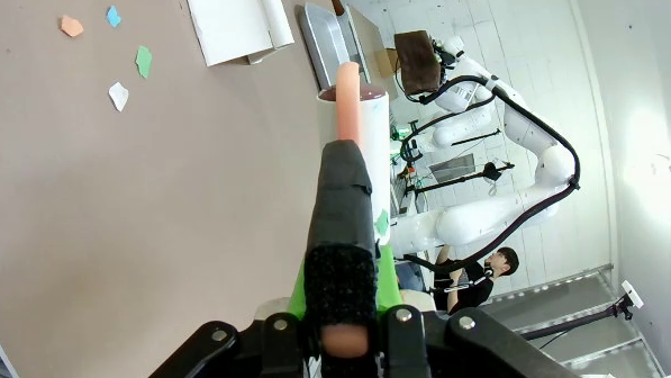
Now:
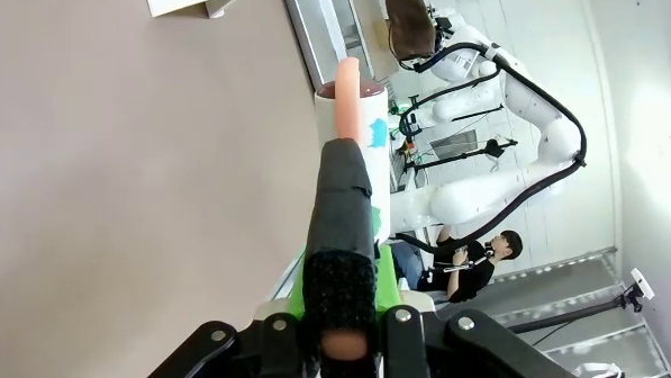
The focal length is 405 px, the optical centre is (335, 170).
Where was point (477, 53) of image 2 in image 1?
[477, 84]
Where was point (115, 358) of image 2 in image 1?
hidden
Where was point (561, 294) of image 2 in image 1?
[558, 311]
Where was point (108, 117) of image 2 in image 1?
[181, 157]
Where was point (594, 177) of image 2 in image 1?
[589, 197]
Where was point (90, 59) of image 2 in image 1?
[164, 106]
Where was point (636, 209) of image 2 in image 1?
[631, 227]
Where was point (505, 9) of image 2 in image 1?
[501, 34]
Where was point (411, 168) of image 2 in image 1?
[412, 191]
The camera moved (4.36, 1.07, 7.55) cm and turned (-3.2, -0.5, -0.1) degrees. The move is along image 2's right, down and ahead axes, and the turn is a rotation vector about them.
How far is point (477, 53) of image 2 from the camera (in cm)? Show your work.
Same point in image 1: (477, 84)
Lens distortion: too large to triangulate
Depth by eye: about 112.5 cm
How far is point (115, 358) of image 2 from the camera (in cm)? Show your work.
Same point in image 1: hidden, so can't triangulate
Depth by eye: about 25.5 cm
